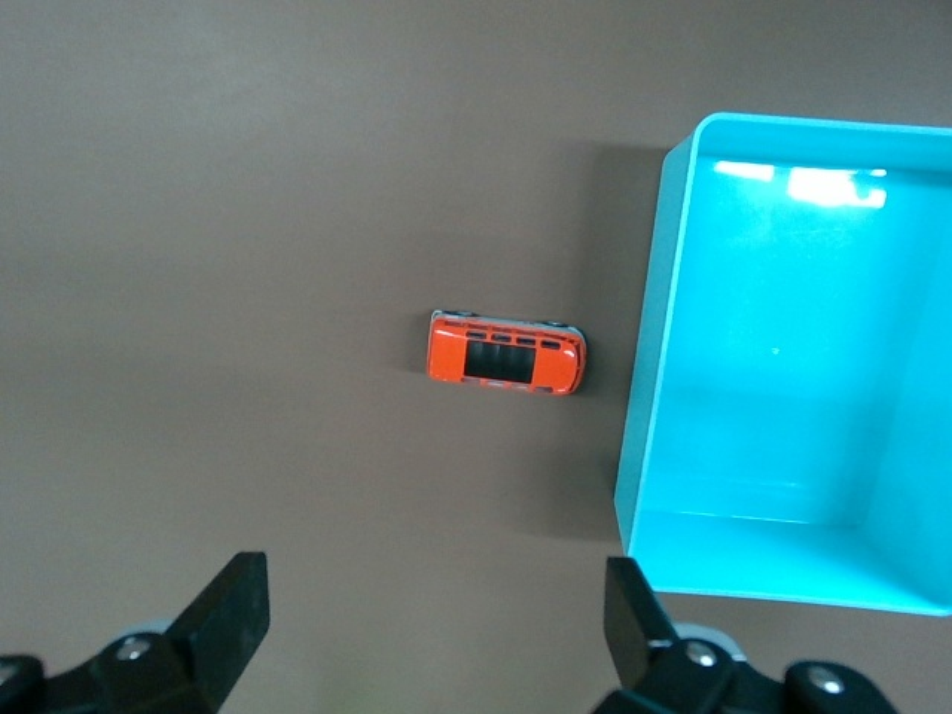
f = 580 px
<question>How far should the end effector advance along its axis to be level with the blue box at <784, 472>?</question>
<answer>31.7 cm.</answer>
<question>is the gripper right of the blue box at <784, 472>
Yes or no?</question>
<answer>no</answer>
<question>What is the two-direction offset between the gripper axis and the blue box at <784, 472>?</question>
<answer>Right: 27.5 cm / down: 7.5 cm.</answer>
